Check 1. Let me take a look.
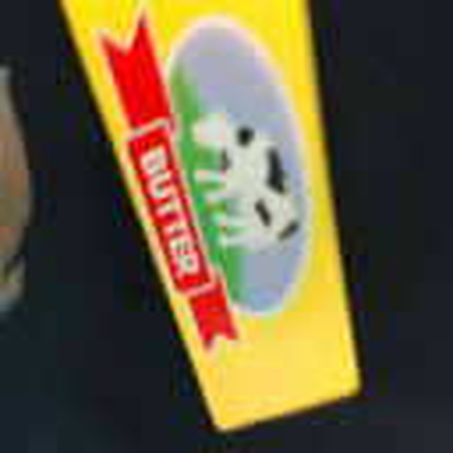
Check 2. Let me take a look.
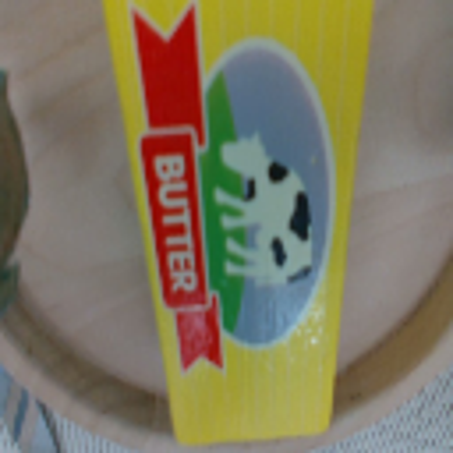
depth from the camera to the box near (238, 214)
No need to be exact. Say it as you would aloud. seven centimetres
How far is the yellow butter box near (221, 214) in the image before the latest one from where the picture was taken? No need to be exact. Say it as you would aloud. eight centimetres
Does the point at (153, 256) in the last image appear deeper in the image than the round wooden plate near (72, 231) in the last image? no
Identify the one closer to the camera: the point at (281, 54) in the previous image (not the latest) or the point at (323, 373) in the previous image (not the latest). the point at (281, 54) in the previous image (not the latest)
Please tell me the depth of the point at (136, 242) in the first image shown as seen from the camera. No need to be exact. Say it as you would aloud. eleven centimetres
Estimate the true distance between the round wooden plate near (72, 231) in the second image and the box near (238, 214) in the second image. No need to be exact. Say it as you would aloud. five centimetres
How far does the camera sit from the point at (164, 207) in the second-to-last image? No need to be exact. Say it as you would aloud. eight centimetres
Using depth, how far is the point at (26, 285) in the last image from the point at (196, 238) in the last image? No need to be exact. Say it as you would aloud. six centimetres
